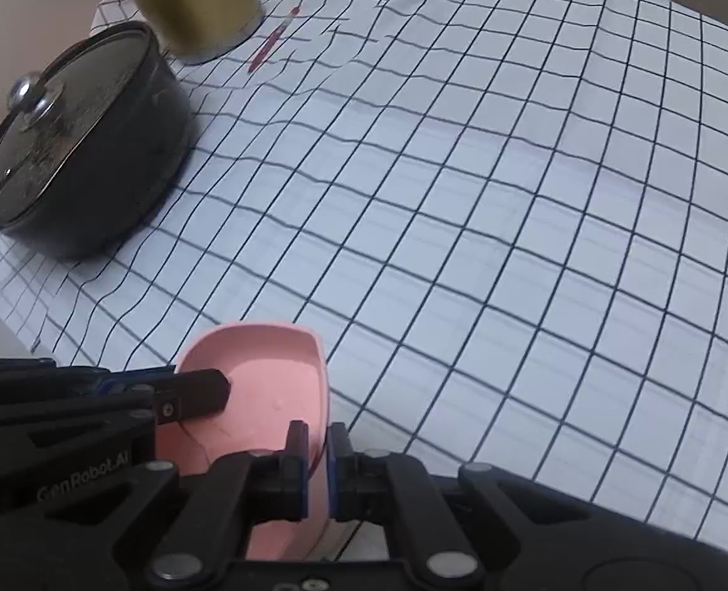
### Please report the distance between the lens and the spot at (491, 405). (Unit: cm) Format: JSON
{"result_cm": 27.1}

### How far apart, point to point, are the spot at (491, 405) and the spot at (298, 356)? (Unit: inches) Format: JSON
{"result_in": 5.9}

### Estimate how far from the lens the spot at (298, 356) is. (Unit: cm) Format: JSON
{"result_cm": 17.3}

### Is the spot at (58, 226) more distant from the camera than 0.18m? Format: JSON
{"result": true}

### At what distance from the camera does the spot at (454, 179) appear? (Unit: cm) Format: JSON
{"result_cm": 34.9}

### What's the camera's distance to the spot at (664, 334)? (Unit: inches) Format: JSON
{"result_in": 10.1}

